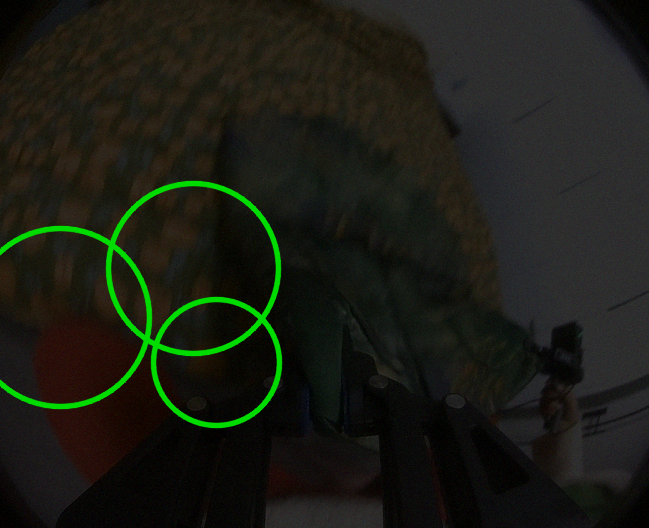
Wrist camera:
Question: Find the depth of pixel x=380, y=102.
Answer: 70.3 centimetres.

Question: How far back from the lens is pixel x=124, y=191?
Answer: 21.0 centimetres.

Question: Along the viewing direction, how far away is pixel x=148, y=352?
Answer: 18.4 centimetres.

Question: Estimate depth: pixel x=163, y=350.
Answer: 19.4 centimetres.

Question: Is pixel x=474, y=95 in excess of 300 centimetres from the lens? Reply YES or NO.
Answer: NO.

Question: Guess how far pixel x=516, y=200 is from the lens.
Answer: 128.3 centimetres.

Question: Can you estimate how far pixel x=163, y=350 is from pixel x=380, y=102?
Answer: 89.6 centimetres.

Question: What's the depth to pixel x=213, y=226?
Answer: 26.5 centimetres.

